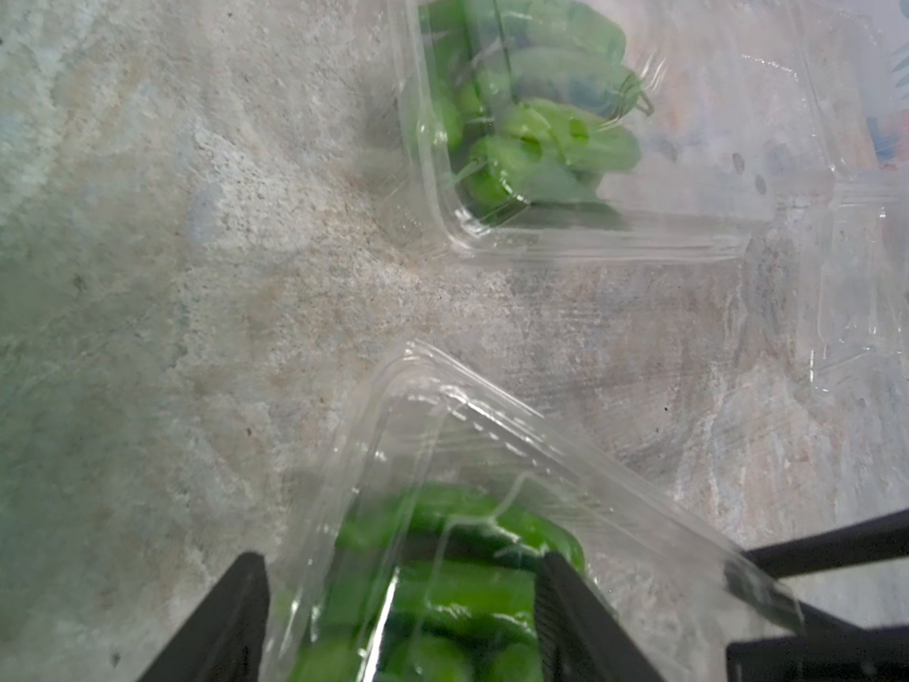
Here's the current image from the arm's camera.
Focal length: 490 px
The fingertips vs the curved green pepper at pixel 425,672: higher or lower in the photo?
Higher.
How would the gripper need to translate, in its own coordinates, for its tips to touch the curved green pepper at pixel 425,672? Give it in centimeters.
Right by 0.6 centimetres, then down by 5.2 centimetres, then forward by 0.9 centimetres.
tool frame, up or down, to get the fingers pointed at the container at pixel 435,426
Down.
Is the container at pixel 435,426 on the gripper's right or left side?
Right.
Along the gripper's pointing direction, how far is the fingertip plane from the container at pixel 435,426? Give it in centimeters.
8.0 centimetres.
